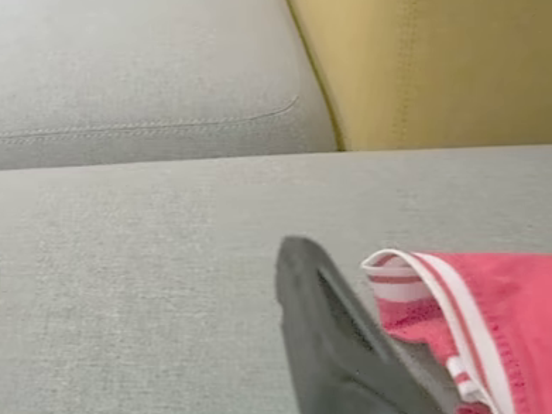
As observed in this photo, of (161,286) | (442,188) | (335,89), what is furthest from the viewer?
(335,89)

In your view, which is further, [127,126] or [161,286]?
[127,126]

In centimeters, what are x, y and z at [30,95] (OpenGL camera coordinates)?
(-24.0, 11.1, -65.4)

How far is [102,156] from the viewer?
63.2 cm

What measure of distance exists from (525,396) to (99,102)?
1.622ft

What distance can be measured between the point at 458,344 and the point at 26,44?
24.68 inches

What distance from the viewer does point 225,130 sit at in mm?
644

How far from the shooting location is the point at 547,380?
0.256 metres

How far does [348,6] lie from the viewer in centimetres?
66.0

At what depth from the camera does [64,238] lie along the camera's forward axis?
382 mm

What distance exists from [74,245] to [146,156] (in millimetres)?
270

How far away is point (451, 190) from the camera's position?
0.439 metres

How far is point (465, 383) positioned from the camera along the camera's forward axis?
0.867ft

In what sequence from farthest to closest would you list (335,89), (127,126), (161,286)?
(335,89) → (127,126) → (161,286)

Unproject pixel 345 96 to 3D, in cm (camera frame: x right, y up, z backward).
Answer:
(6.4, 10.7, -70.4)

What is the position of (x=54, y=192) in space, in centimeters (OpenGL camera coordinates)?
(-14.4, 0.9, -43.7)

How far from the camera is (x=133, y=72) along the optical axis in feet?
2.246

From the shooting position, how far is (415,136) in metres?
0.619

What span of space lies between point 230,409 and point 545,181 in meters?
0.265

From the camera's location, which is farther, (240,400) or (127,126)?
(127,126)

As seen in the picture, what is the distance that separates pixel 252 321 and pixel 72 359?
0.083m

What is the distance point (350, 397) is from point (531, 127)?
0.559m
